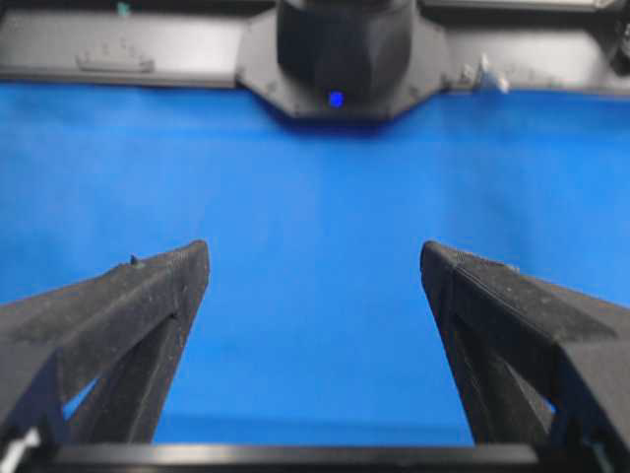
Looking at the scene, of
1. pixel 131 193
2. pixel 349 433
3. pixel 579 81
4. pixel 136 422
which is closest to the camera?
pixel 136 422

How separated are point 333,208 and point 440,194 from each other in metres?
0.09

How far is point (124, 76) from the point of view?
0.57 metres

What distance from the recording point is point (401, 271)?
442mm

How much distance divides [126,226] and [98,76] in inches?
7.13

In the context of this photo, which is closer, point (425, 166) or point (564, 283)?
point (564, 283)

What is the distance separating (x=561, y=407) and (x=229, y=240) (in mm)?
381

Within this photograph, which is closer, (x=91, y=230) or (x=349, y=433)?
(x=349, y=433)

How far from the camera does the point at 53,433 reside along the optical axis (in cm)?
8.9

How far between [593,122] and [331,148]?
23.0 centimetres

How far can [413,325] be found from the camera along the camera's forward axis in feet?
1.35

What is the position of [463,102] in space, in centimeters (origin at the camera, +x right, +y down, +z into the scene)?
(13.9, -11.3, 54.9)

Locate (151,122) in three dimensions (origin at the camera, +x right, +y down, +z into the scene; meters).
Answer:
(-0.133, -0.095, 0.544)

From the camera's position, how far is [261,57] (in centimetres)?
57.4

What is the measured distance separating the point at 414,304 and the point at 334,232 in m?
0.08

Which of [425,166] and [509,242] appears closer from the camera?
[509,242]

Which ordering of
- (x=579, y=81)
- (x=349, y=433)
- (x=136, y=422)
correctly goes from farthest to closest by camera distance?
(x=579, y=81) → (x=349, y=433) → (x=136, y=422)

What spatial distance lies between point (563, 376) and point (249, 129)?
47.0 centimetres

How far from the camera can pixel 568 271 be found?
44.4 cm

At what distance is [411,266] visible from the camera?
1.460ft

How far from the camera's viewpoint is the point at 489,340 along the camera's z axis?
4.59 inches

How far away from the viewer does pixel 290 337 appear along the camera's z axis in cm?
40.6

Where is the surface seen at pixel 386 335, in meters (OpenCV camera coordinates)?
(0.053, 0.067, 0.407)
